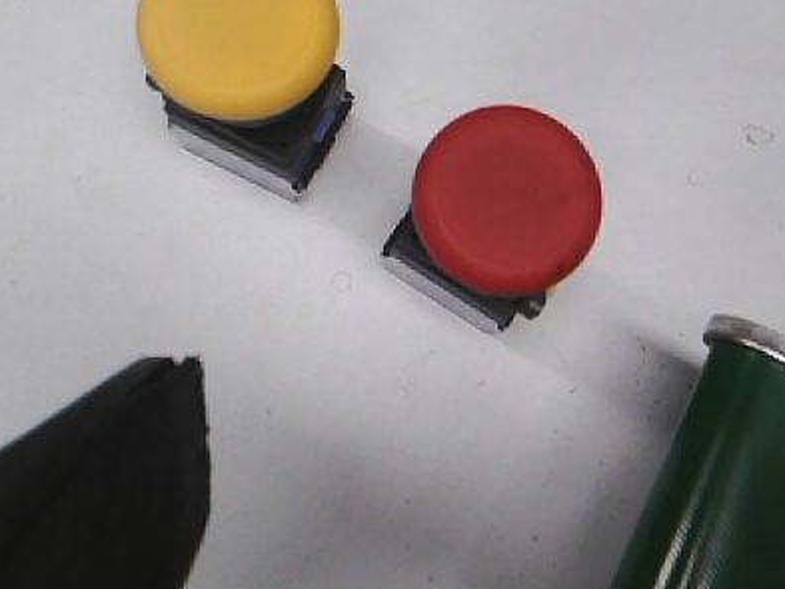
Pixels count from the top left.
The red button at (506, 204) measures 1.5 inches across.
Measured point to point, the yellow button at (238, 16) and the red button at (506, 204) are 2.5 inches apart.
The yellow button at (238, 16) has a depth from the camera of 7.5 inches.
